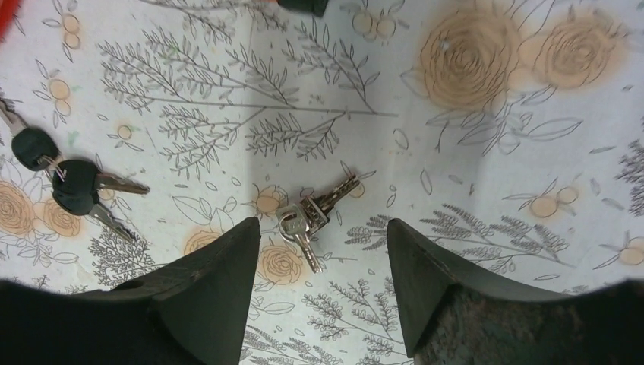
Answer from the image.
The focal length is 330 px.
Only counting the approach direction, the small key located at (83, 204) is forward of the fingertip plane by 3.4 cm.
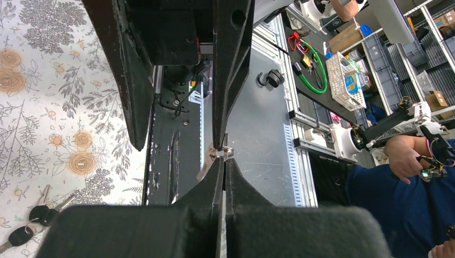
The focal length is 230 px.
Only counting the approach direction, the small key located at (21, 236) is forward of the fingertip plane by 0.9 cm.
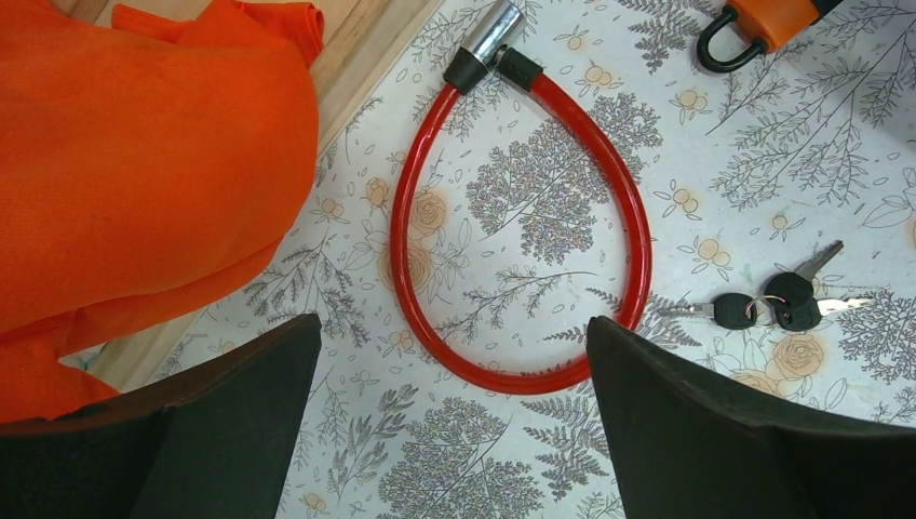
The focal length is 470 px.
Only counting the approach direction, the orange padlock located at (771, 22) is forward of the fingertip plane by 19.0 cm.
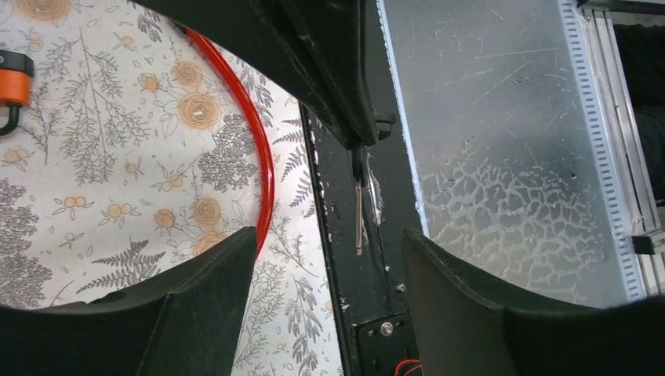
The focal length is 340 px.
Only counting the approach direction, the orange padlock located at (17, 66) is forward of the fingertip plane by 18.7 cm.
